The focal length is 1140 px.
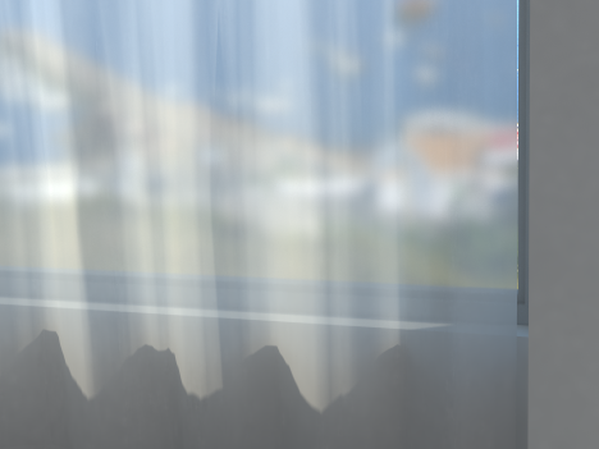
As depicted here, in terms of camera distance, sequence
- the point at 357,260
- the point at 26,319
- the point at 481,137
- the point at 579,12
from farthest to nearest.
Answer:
the point at 26,319 > the point at 357,260 > the point at 481,137 > the point at 579,12

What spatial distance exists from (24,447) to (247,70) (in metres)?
1.23

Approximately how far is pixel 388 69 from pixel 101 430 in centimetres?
119

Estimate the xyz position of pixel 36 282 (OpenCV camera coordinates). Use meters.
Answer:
(-0.71, 0.15, 3.02)

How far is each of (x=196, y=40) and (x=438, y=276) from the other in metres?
0.79

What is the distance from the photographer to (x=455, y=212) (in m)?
2.50

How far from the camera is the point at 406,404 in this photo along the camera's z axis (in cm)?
271

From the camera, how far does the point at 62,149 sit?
2.85 meters

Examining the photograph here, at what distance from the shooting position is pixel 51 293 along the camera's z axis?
3.01 metres

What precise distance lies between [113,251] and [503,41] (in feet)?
3.59

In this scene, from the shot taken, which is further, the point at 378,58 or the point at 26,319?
the point at 26,319

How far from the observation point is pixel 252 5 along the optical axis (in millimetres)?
2674

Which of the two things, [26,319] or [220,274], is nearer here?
[220,274]

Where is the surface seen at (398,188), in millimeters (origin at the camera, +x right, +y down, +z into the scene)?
(227, -82, 2634)

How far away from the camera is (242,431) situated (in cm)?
284

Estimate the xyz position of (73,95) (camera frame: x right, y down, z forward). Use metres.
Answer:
(-0.56, -0.32, 2.79)

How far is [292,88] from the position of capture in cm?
262

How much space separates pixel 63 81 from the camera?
280cm

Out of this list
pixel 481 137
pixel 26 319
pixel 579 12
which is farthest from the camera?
pixel 26 319

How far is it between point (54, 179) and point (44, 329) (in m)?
0.42

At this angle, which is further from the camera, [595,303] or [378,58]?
[378,58]

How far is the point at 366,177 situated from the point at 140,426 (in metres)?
0.92

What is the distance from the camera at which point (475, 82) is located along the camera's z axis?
2.46 meters
